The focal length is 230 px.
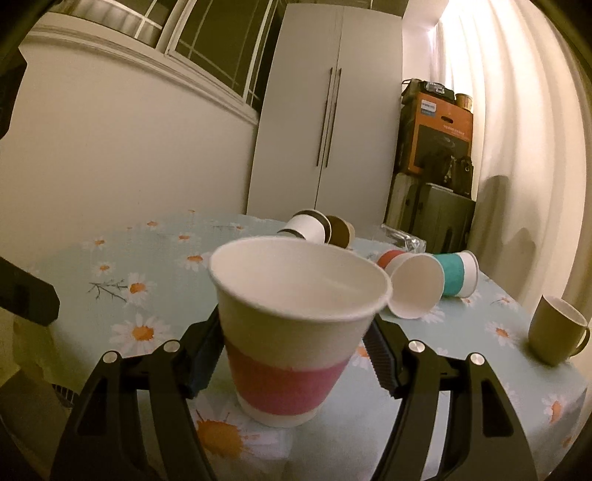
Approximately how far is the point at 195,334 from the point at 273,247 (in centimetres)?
5.6

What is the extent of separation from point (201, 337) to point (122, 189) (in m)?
0.777

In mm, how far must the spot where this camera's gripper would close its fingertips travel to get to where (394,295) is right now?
142

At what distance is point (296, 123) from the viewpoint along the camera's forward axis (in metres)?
1.466

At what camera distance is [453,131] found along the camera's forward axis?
39.35 inches

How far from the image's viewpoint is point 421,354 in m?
0.066

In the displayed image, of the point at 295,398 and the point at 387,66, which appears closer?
the point at 295,398

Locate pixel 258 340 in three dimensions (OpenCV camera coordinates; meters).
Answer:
(-0.011, 0.030, 0.067)

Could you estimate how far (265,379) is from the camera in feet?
0.247

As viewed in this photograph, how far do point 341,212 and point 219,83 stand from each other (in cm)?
115.7

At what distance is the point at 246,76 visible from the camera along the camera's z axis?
1.185 m

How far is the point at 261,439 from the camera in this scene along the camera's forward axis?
0.286 feet

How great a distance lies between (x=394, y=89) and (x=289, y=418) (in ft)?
6.070

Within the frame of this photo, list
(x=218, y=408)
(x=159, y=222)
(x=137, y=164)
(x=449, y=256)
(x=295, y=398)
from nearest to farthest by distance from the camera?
(x=295, y=398) → (x=218, y=408) → (x=449, y=256) → (x=159, y=222) → (x=137, y=164)

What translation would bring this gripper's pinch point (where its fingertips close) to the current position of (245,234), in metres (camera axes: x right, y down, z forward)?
(-0.094, -0.059, 0.308)

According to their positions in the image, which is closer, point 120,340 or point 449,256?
point 120,340

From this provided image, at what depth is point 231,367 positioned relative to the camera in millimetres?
92

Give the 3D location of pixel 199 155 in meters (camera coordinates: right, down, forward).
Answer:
(-0.466, -0.452, 1.005)

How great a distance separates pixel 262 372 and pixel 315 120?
5.450 feet

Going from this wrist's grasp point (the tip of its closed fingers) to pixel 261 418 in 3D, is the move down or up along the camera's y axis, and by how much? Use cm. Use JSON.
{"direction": "down", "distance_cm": 5.5}

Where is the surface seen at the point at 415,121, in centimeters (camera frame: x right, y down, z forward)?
(72.7, -73.6, 106.1)

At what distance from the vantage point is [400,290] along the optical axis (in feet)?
0.724

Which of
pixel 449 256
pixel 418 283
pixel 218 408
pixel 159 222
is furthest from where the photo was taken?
pixel 159 222

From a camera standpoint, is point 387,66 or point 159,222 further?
point 387,66

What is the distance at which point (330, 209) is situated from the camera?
1592 mm

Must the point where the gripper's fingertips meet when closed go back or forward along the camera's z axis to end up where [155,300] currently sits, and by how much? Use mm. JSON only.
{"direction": "forward", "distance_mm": 57}

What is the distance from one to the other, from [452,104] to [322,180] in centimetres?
107.5
